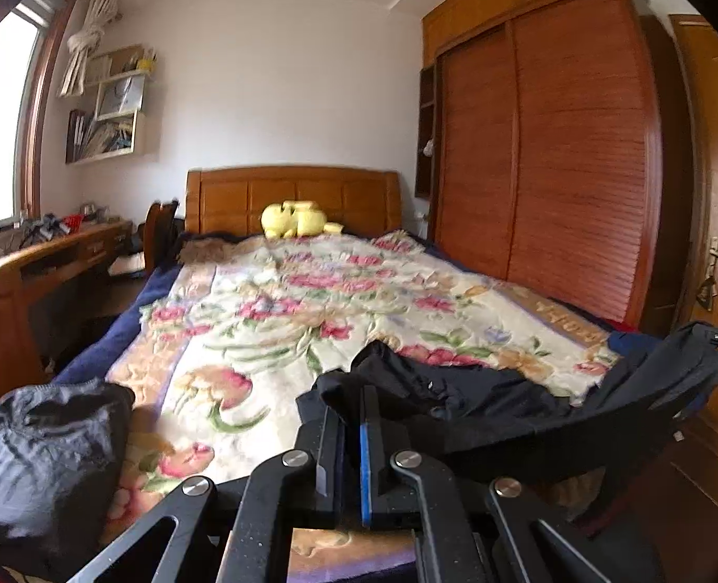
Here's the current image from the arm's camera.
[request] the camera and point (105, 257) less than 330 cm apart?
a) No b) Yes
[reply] b)
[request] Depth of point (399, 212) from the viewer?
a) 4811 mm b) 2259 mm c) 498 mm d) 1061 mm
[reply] b)
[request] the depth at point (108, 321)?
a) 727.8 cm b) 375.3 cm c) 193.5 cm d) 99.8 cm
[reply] d)
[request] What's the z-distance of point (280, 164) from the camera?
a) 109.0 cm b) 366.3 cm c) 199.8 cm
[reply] c)
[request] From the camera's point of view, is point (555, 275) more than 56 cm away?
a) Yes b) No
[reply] a)
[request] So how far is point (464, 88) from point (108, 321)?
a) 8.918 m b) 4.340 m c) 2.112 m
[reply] c)
